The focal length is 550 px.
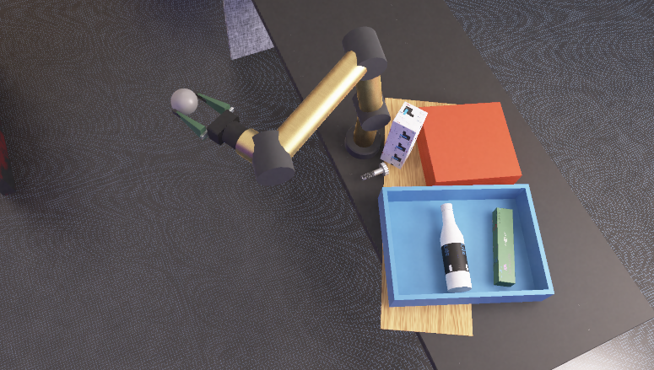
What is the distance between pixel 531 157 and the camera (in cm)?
160.5

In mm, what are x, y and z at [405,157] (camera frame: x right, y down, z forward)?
(213, -76, 1487)

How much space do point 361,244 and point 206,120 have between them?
0.89 meters

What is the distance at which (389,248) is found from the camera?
1.37 metres

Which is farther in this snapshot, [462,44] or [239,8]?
[239,8]

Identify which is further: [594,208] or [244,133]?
[594,208]

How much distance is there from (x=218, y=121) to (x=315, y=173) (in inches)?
49.58

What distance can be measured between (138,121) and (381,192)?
140.9 centimetres

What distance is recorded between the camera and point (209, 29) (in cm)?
266.4

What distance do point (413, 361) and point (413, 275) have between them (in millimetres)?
780

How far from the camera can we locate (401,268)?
4.679ft

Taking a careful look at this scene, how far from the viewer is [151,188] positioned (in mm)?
2286

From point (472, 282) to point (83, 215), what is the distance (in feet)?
5.19

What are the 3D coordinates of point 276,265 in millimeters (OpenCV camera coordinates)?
(-202, 320, 2184)

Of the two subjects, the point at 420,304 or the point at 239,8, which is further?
the point at 239,8

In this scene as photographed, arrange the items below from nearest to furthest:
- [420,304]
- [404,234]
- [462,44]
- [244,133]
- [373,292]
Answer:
[244,133], [420,304], [404,234], [462,44], [373,292]

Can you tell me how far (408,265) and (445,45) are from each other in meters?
0.76

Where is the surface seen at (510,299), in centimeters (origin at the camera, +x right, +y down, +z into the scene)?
(46.1, 28.9, 138.1)

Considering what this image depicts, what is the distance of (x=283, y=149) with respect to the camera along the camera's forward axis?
1.08 metres

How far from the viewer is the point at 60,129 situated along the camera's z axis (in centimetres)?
237.4

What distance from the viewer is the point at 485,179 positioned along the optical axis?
147.5 cm

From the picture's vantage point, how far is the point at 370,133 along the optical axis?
1.47 metres

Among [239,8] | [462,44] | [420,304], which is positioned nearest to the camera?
[420,304]
